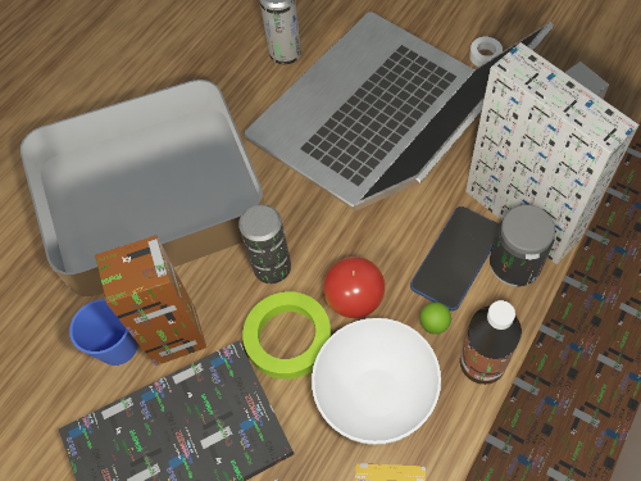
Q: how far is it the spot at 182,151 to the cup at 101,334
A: 0.304m
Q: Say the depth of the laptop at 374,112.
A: 1.170m
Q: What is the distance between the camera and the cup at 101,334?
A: 1.024m
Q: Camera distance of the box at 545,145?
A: 0.878m
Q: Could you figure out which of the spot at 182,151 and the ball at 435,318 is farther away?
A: the spot at 182,151
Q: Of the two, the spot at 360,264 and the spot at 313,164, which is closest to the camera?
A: the spot at 360,264
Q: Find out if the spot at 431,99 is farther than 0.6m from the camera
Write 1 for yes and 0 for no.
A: 1
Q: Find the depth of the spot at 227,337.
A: 1.023m
